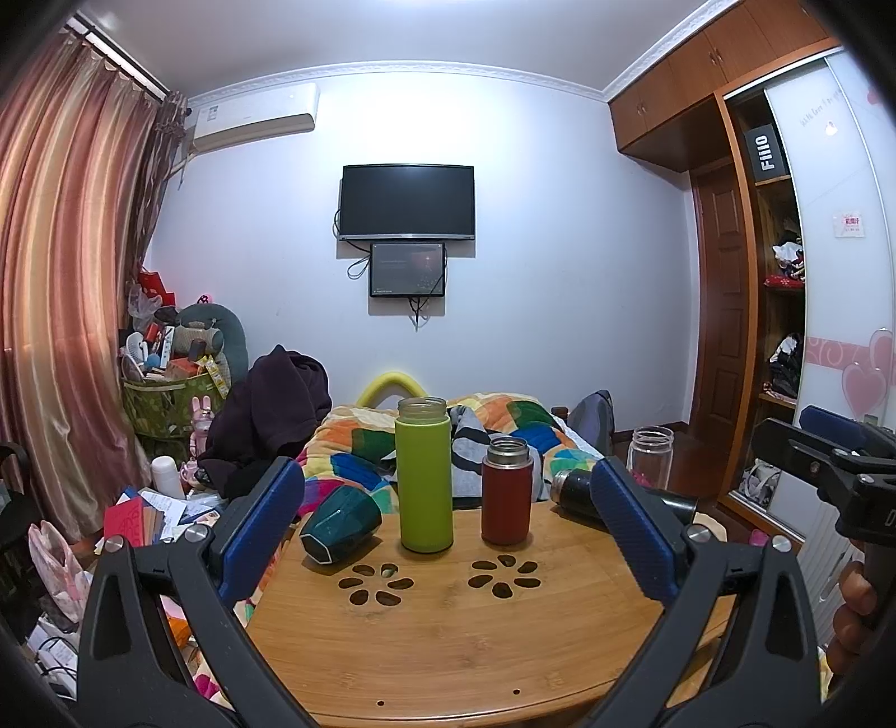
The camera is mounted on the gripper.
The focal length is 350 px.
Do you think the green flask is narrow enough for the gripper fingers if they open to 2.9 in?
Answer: Yes
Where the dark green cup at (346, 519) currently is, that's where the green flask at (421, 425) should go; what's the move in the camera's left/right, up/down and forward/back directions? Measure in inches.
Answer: Left 3.4 in; down 4.3 in; back 0.2 in
